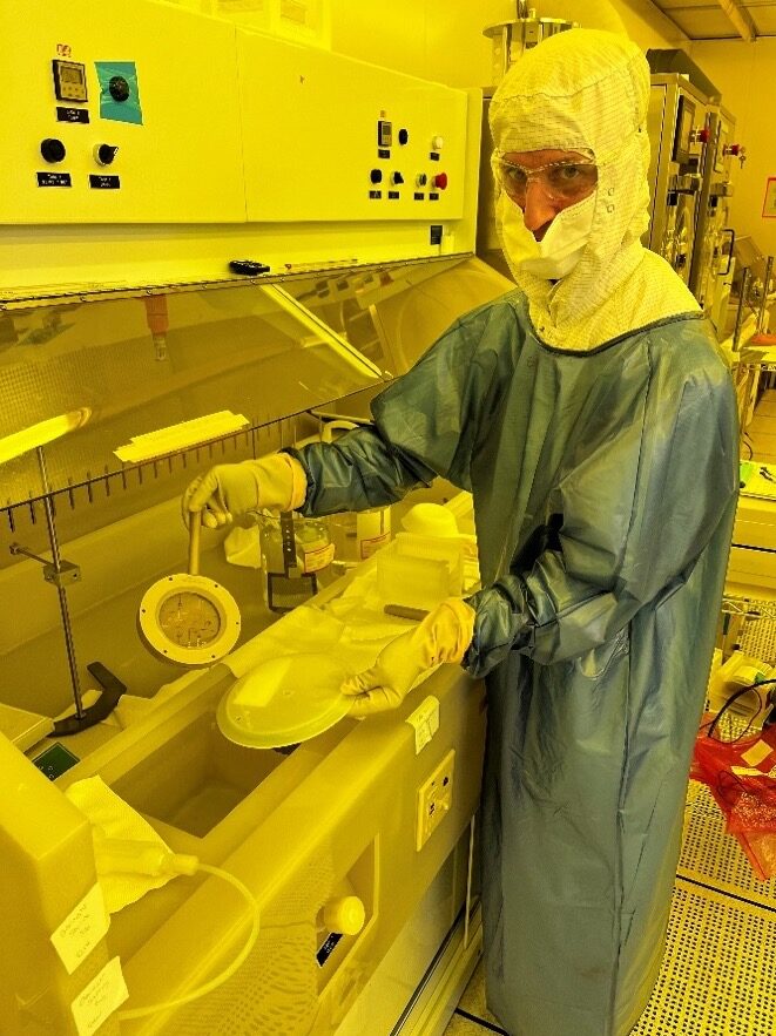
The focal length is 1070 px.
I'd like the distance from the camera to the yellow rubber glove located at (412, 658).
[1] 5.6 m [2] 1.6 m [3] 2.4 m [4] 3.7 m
[2]
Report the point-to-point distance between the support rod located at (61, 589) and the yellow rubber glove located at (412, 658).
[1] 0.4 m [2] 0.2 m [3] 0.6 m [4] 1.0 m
[3]
